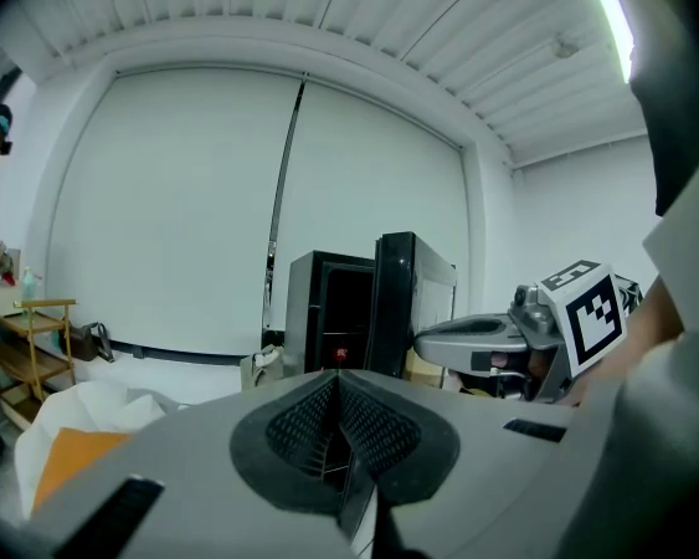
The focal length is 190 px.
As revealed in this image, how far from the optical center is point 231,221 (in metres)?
0.90

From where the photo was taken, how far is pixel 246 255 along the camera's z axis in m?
0.95

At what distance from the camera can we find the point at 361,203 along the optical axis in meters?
1.24

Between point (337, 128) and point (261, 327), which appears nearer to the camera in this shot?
point (261, 327)

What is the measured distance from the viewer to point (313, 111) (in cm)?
108.2

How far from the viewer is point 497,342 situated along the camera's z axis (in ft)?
0.44

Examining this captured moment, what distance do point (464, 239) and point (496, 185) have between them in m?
0.83

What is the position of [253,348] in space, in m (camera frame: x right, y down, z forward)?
(-0.555, 0.408, 0.978)

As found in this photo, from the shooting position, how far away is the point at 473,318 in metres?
0.19

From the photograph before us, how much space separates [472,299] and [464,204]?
953mm

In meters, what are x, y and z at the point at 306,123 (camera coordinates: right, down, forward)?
(-0.283, -1.097, 1.068)

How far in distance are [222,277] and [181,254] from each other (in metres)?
0.27

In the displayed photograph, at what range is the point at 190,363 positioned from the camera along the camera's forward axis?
852 mm

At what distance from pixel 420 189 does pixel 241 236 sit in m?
1.41

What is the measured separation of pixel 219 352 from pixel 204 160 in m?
1.13

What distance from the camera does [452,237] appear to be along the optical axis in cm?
159.9

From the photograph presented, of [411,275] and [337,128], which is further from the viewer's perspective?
[337,128]

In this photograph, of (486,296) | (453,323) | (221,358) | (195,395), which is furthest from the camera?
(486,296)

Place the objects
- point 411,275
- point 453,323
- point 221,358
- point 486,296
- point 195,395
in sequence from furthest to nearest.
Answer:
point 486,296 → point 221,358 → point 195,395 → point 453,323 → point 411,275

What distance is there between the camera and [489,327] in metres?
0.17

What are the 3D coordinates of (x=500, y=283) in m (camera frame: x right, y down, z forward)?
(1.551, 0.043, 1.662)

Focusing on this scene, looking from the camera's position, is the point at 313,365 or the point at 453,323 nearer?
the point at 453,323

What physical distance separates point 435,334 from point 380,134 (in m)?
1.68
